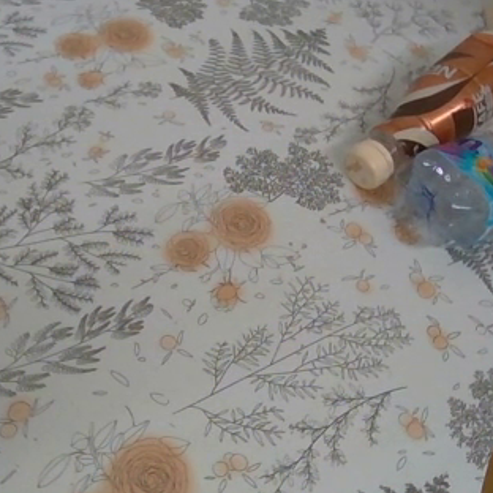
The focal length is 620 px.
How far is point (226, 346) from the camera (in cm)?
36.7
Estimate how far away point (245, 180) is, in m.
0.43
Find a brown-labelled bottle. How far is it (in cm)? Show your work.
Location: (479, 78)
Edges: (414, 81), (458, 138)
Apparent size = √((458 − 414)² + (138 − 81)²) = 72 px
Real size ≈ 5.4 cm
Distance = focal length × real size ÷ apparent size = 620 × 5.4 ÷ 72 = 46.5 cm
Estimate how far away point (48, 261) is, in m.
0.38
